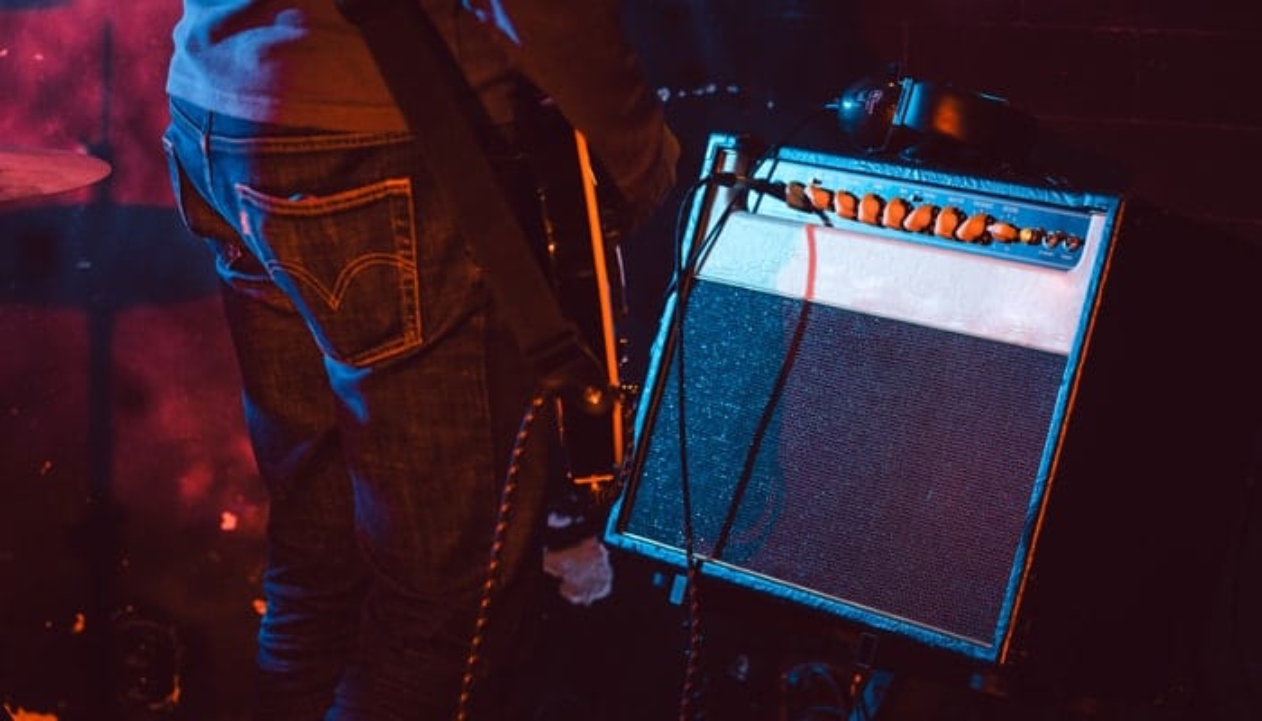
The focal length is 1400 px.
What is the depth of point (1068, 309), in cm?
145.5
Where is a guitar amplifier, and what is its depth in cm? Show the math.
Pixel: (904, 401)
Endpoints: (649, 363), (1223, 438)
Apparent span = √((1223 - 649)² + (438 - 363)²) = 579 px
Physical span ≈ 63.3 cm
Distance = focal length · physical span / apparent span = 1400 · 63.3 / 579 = 153.1 cm
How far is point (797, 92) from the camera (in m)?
1.99
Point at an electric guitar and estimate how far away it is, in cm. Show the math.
Pixel: (581, 283)
Endpoints: (545, 100), (606, 489)
Apparent span = √((606 - 545)² + (489 - 100)²) = 394 px
Physical span ≈ 39.5 cm
Distance = focal length · physical span / apparent span = 1400 · 39.5 / 394 = 140.4 cm
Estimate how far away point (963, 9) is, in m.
1.88
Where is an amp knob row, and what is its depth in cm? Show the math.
Pixel: (920, 219)
Endpoints: (786, 193), (1079, 247)
Apparent span = √((1079 - 786)² + (247 - 193)²) = 298 px
Physical span ≈ 32.1 cm
Distance = focal length · physical span / apparent span = 1400 · 32.1 / 298 = 150.8 cm
